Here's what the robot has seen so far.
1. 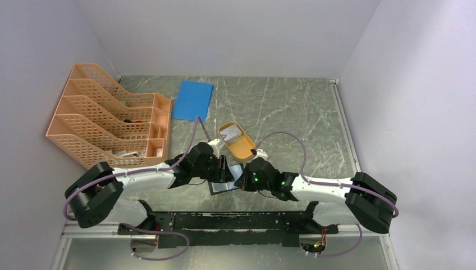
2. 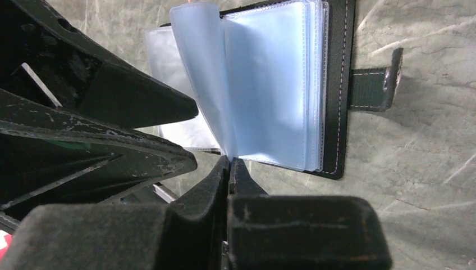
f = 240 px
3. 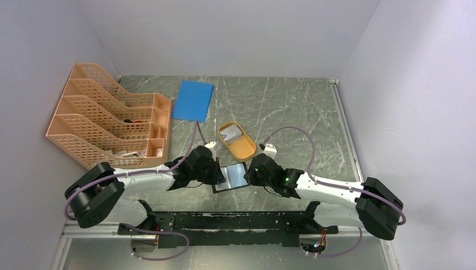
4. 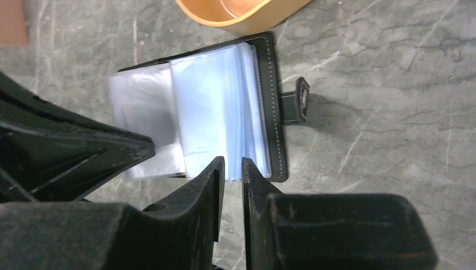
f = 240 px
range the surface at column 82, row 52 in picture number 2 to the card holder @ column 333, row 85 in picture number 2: 5 inches.
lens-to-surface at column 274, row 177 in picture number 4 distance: 7 inches.
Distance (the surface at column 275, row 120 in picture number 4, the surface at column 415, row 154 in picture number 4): 3 inches.
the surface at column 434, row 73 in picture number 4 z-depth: 5 inches.
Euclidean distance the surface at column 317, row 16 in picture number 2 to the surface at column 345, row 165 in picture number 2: 3 inches.
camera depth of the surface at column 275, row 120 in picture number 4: 7 inches.
